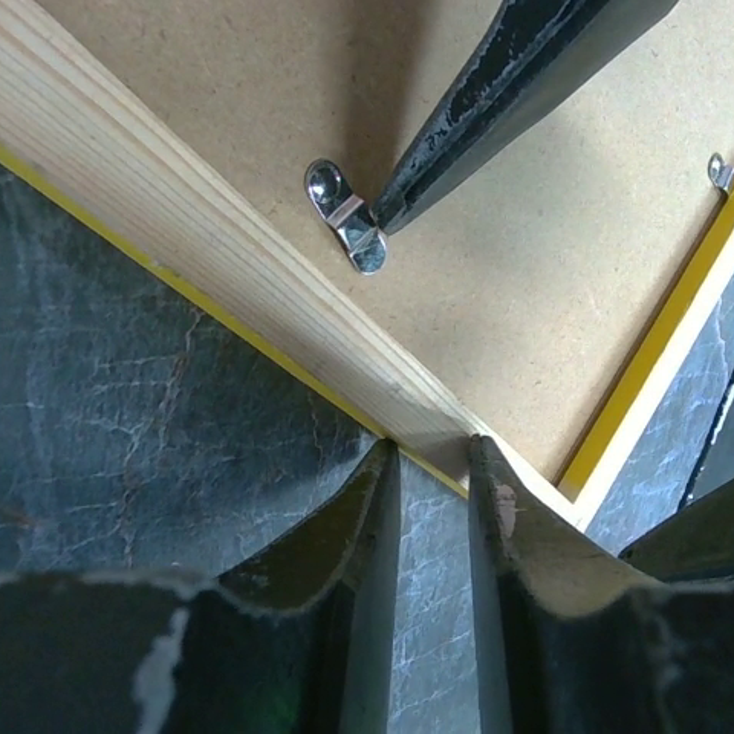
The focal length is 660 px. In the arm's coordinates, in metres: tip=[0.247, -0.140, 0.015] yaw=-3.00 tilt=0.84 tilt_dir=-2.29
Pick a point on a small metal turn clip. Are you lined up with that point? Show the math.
Small metal turn clip: pixel (344, 214)
Going straight down, the gripper lands at: (431, 451)
Error right in the picture ~ -0.020 m
Error up in the picture ~ 0.054 m
Picture right, in the arm's axes = (cos(yaw), sin(yaw)) = (cos(-3.00), sin(-3.00)) = (-0.990, -0.141)
Picture up, in the arm's axes = (-sin(yaw), cos(yaw)) = (0.141, -0.990)
Move = error right * picture right + error up * picture up = -0.020 * (-0.990, -0.141) + 0.054 * (0.141, -0.990) = (0.027, -0.051) m
Target = tip + move = (0.247, -0.140) + (0.027, -0.051) = (0.274, -0.191) m
Length of the move = sqrt(0.027**2 + (-0.051)**2) = 0.058 m
Lined up (within 0.02 m)? 0.058 >= 0.02, so no
